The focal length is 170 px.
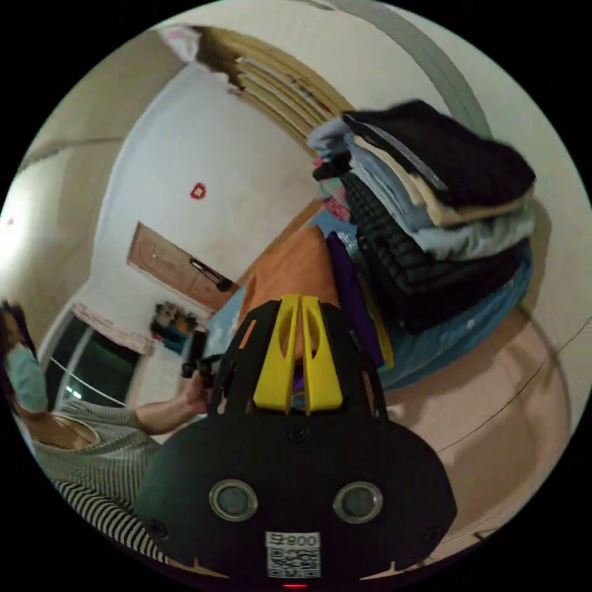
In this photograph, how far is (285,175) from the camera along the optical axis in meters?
1.944

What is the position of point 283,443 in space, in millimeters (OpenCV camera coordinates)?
(-4, 43, 42)

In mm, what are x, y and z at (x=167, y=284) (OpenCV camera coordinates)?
(-2754, -357, 3057)

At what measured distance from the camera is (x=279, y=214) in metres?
2.346

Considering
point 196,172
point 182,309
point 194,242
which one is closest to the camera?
point 196,172

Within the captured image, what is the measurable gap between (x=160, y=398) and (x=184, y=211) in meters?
3.595

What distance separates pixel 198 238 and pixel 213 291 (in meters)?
1.328

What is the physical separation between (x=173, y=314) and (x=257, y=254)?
232.9 cm

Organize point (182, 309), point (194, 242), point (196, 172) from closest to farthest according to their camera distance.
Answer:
point (196, 172)
point (194, 242)
point (182, 309)

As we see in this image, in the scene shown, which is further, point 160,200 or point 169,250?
point 169,250

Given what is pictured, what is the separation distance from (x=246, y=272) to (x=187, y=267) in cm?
117.7

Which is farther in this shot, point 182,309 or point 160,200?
point 182,309

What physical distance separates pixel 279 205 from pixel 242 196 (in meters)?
0.533

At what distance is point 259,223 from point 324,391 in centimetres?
269.3

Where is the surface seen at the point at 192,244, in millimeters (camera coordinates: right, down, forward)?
(-1710, -932, 2444)

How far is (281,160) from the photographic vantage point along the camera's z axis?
1.785 metres

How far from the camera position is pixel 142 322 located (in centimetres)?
313.9

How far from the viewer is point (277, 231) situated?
2549mm

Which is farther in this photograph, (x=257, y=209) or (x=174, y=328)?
(x=174, y=328)

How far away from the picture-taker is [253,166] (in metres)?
1.783

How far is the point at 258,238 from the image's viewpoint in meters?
2.590

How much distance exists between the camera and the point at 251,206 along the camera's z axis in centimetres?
219.6

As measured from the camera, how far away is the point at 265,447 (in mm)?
41
